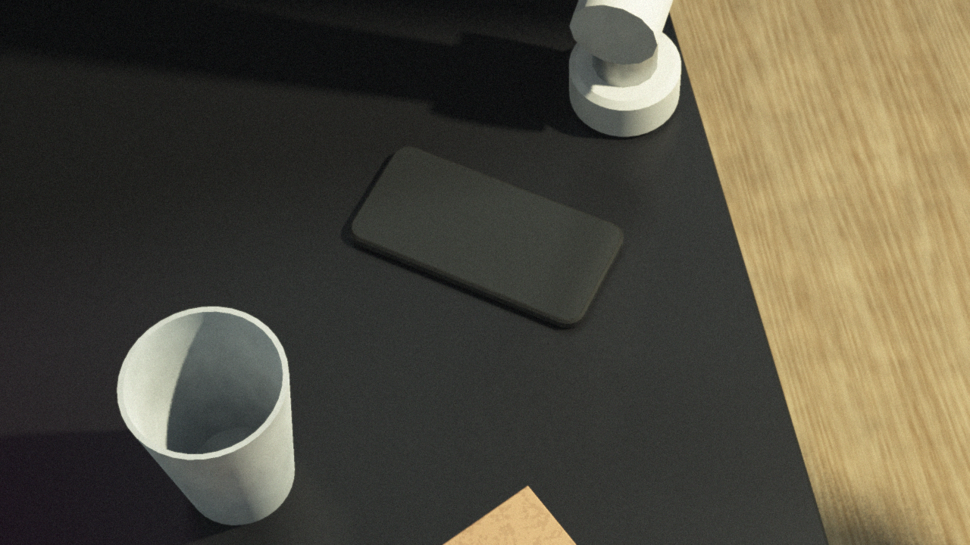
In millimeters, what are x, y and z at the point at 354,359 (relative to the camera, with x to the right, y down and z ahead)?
(-75, 50, 1038)

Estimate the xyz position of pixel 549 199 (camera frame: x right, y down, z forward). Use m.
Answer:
(0.039, -0.044, 1.079)

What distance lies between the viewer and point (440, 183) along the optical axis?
1087 mm

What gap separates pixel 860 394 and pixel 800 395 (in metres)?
0.06

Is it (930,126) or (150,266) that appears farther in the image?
(930,126)

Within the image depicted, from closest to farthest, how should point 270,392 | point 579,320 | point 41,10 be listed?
point 270,392 < point 579,320 < point 41,10

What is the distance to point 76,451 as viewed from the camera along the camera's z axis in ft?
3.33

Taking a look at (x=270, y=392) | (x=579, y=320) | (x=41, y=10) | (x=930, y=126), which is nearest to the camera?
(x=270, y=392)

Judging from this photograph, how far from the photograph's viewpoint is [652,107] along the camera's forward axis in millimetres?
1084

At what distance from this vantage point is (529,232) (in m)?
1.07

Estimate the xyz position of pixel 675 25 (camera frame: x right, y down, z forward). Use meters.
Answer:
(0.218, -0.283, 2.069)

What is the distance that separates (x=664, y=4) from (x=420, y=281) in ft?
0.70

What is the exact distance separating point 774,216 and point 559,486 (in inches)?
39.08

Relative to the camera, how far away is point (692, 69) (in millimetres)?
2035

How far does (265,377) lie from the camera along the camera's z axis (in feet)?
3.15

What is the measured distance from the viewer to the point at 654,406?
3.323ft

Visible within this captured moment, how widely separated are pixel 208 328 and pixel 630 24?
0.958 feet

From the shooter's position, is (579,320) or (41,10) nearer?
(579,320)

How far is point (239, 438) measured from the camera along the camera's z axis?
1.01m

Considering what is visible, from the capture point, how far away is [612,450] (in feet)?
3.28

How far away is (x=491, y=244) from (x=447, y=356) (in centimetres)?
7.5

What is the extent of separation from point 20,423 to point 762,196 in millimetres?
1088
